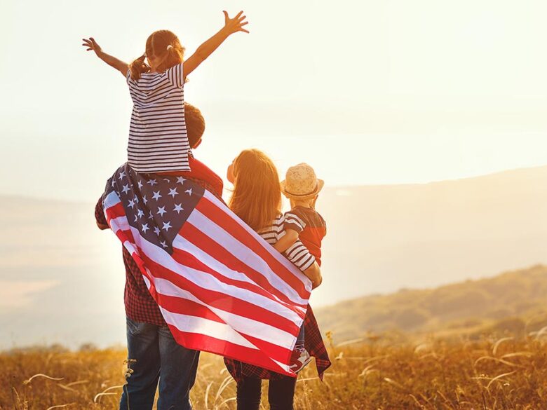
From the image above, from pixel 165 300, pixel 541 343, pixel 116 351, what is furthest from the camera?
pixel 116 351

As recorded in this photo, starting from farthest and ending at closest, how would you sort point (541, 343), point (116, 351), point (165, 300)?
point (116, 351) > point (541, 343) > point (165, 300)

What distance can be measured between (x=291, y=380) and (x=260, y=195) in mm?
1355

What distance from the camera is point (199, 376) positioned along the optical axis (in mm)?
8347

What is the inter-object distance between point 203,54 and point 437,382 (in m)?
4.60

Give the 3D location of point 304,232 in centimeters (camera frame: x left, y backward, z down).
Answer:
(-22, -554, 20)

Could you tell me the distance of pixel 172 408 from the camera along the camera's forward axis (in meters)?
5.22

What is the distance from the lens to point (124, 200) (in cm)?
544

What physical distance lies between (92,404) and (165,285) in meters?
2.83

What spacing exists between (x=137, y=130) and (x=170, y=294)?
1.16 meters

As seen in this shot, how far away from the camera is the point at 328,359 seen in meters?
5.79

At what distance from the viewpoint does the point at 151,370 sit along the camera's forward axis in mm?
5389

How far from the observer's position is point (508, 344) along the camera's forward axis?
1014 cm

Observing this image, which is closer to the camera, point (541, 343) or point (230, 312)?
point (230, 312)

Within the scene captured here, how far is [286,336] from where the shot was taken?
537 cm

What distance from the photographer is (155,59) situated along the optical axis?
5.30 metres

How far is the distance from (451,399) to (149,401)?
129 inches

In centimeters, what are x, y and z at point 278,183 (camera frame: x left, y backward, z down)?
(-4, -542, -15)

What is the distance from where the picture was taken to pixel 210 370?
9.13 m

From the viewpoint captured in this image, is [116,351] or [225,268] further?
[116,351]

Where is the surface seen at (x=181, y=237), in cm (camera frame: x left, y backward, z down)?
(64, -538, 23)

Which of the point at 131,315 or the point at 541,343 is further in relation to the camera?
the point at 541,343

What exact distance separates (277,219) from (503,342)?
5980mm
